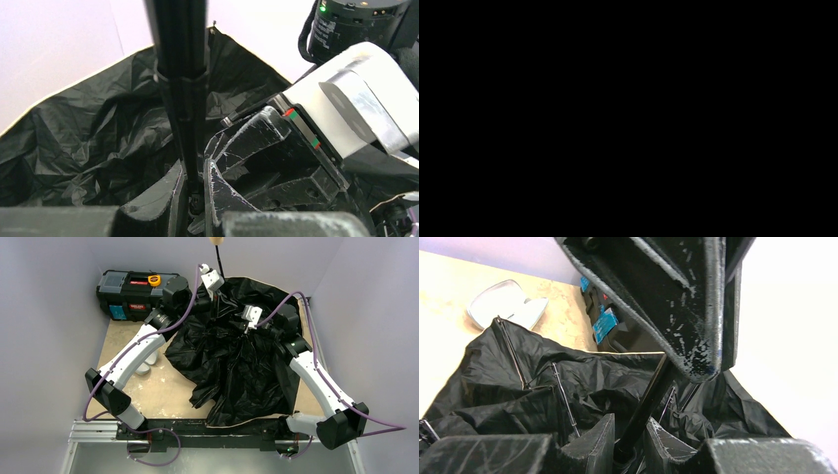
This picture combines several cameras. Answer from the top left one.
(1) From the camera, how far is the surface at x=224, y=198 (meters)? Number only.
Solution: 0.082
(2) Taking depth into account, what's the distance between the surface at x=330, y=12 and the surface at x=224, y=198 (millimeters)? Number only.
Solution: 152
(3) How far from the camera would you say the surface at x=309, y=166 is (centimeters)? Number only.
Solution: 15.4
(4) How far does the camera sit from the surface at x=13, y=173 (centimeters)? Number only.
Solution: 27.4
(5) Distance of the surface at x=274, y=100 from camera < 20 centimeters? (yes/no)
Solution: yes
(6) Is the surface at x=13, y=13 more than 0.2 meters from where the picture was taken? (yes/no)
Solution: yes
